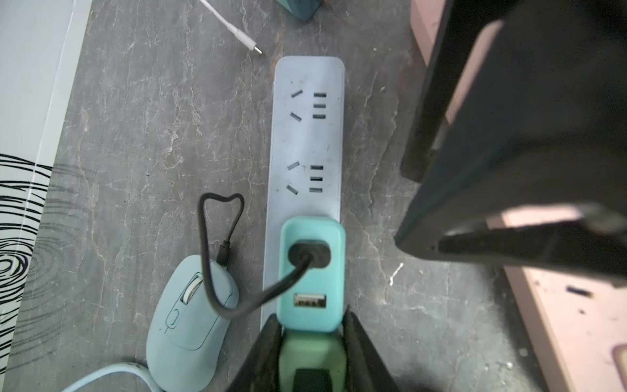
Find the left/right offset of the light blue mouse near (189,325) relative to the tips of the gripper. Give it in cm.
Best guess: 8.7 centimeters to the left.
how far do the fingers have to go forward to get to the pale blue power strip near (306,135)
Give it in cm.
6.6 centimeters.
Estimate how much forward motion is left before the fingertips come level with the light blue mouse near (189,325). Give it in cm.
That'd be 3.9 centimeters.
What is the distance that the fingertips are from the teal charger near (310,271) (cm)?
My estimate: 3.4 centimeters.
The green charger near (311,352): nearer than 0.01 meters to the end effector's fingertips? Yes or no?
no
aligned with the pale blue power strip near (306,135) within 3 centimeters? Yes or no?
no
